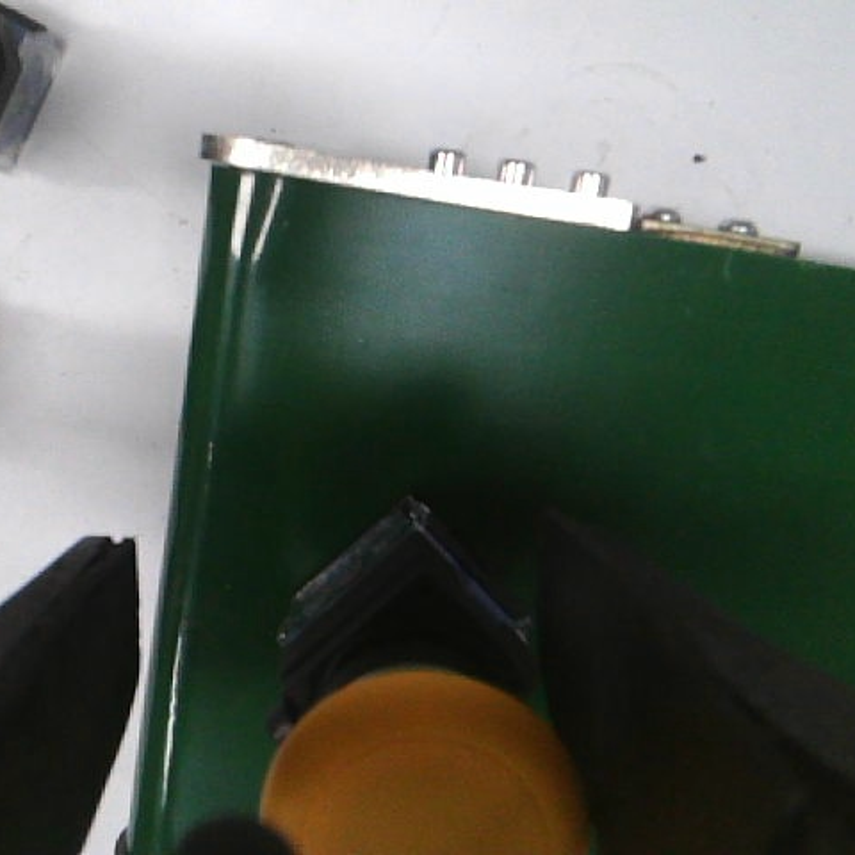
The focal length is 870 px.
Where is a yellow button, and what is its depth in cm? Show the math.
Pixel: (410, 761)
Edges: (273, 762), (570, 762)
Size in pixels = 570 - 273 = 297 px
Actual size ≈ 3.4 cm
Distance from the camera = focal length × actual size / size in pixels = 870 × 3.4 / 297 = 10.0 cm
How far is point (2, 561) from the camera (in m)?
0.246
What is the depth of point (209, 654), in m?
0.179
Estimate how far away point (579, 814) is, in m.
0.100
